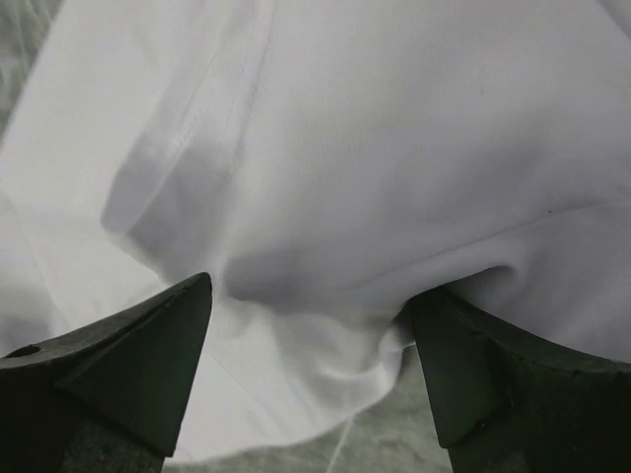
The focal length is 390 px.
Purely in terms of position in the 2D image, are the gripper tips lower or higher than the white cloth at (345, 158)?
lower
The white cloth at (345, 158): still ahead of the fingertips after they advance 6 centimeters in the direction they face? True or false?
false
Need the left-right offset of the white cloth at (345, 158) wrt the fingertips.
right: 13 millimeters
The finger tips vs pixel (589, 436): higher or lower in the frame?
higher
